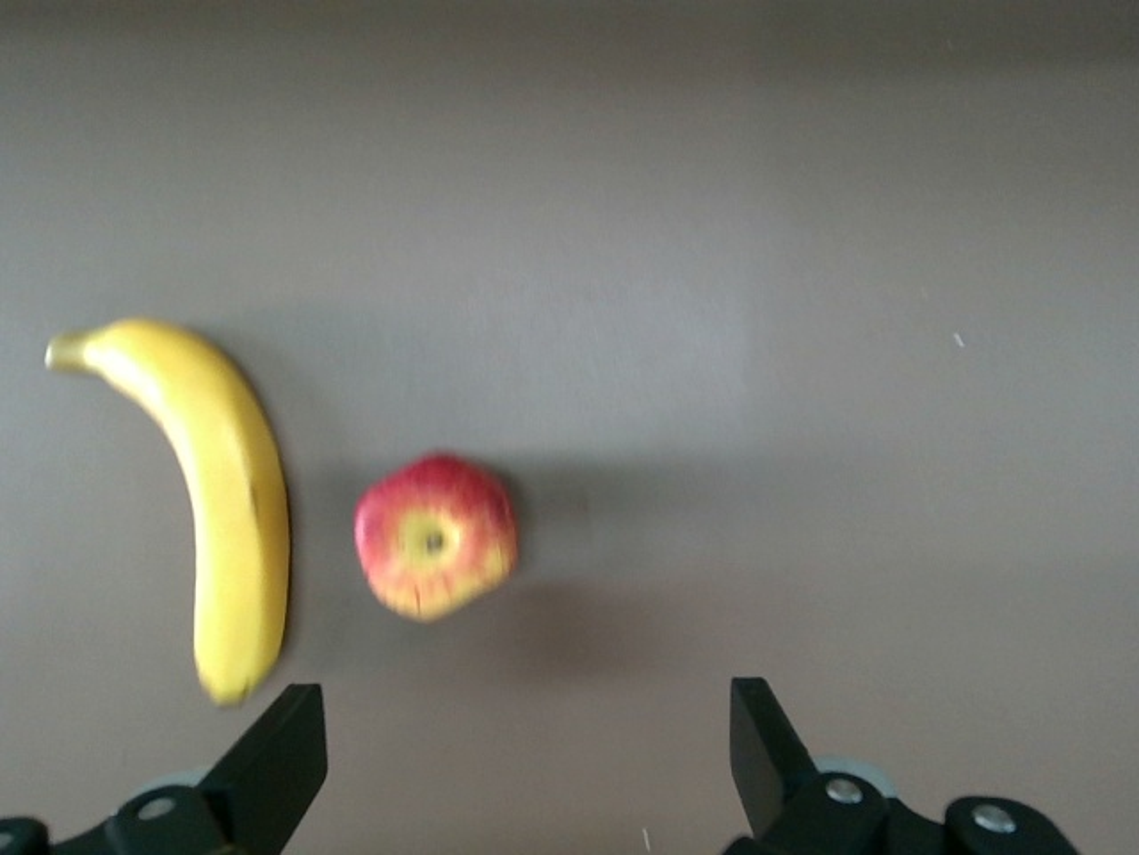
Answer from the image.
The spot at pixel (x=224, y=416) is 1.3 inches above the tabletop.
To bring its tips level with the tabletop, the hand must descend 7.0 inches.
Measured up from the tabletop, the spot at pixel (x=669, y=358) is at 0.0 inches.
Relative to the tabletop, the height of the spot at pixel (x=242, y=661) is 1.1 inches.
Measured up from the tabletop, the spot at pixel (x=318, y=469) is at 0.0 inches.
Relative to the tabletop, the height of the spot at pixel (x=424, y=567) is 2.2 inches.
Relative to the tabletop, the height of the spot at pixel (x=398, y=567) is 2.2 inches.
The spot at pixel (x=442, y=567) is 2.2 inches above the tabletop.
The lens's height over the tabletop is 13.4 inches.
